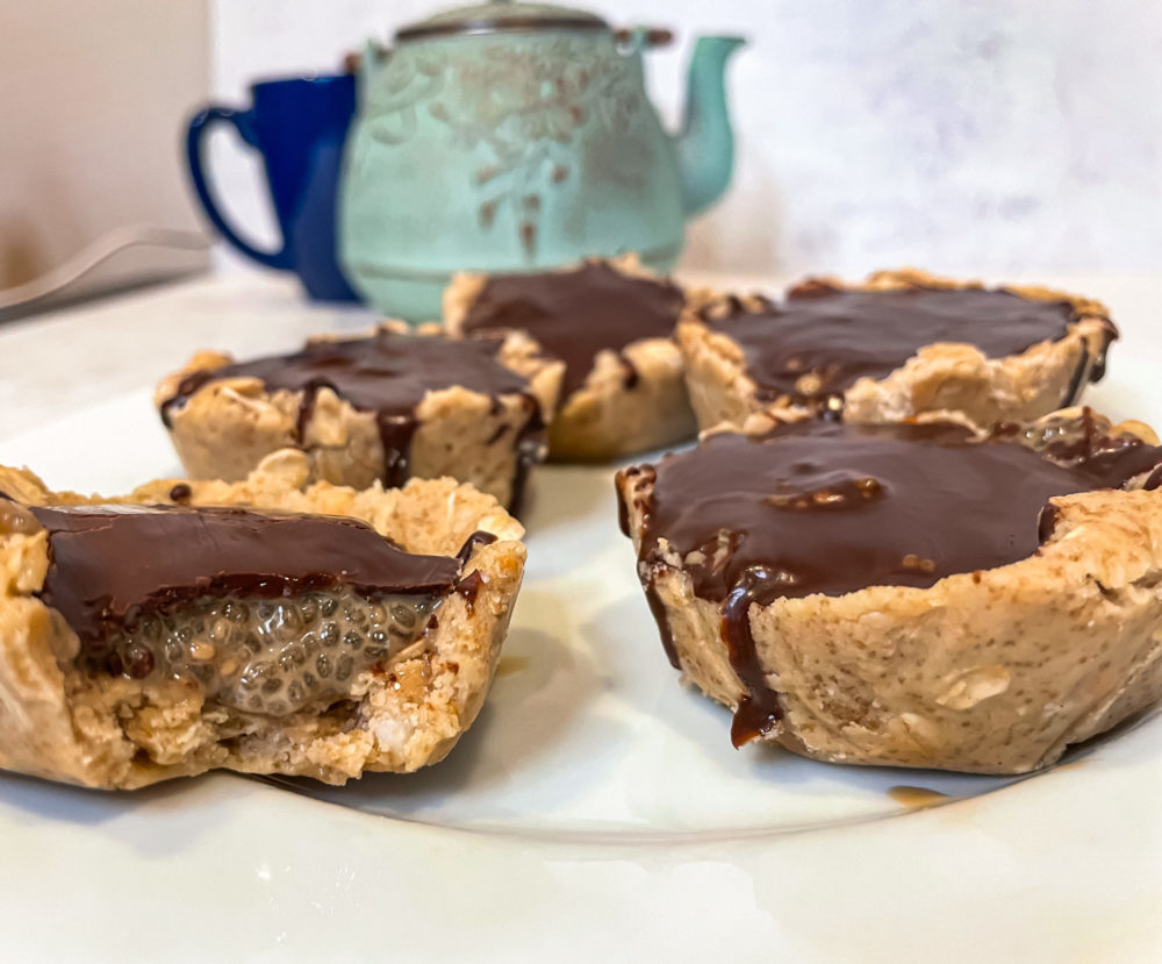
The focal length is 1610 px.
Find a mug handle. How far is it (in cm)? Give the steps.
Location: (203, 187)
Endpoints: (203, 108), (266, 266)
Span in the image = √((266 − 203)² + (266 − 108)²) = 170 px
True span ≈ 7.7 cm
Distance = focal length × true span / span in the image = 1610 × 7.7 / 170 = 72.9 cm
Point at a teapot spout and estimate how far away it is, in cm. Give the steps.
Location: (705, 126)
Endpoints: (696, 212), (715, 37)
Span in the image = √((715 − 696)² + (212 − 37)²) = 176 px
True span ≈ 7.3 cm
Distance = focal length × true span / span in the image = 1610 × 7.3 / 176 = 66.8 cm
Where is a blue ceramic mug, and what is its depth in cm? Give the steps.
Location: (291, 171)
Endpoints: (277, 80), (311, 297)
Span in the image = √((311 − 277)² + (297 − 80)²) = 220 px
True span ≈ 10.0 cm
Distance = focal length × true span / span in the image = 1610 × 10.0 / 220 = 73.2 cm
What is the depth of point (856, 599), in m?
0.380
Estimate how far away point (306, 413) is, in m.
0.477
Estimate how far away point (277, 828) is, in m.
0.370
